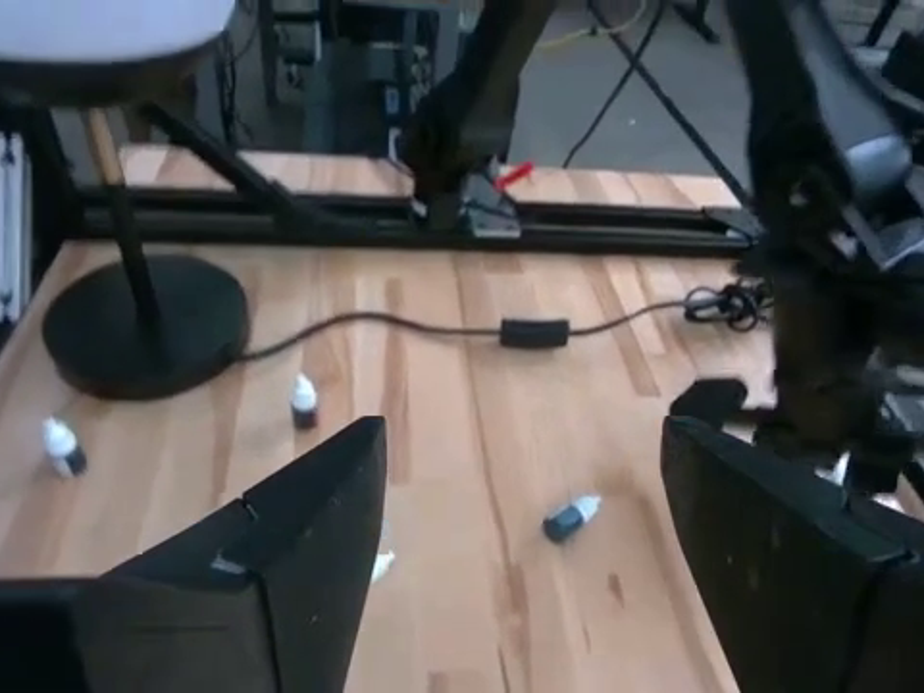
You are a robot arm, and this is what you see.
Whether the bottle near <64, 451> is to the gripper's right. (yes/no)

no

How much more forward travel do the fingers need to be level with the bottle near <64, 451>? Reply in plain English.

Roughly 257 mm.

